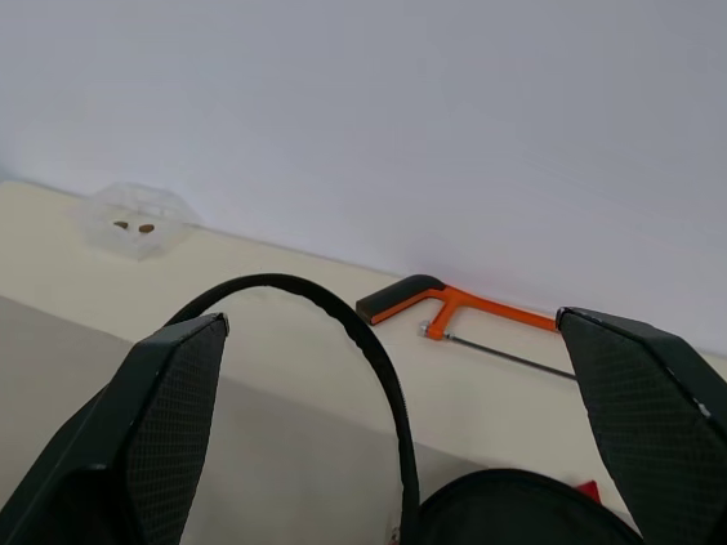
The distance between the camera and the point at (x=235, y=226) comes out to 67.2 cm.
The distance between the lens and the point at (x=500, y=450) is 41.7 cm.
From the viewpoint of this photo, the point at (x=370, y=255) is 61.4 cm away.
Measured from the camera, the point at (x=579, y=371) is 9.8 cm away.
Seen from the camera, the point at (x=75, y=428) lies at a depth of 6.3 cm.
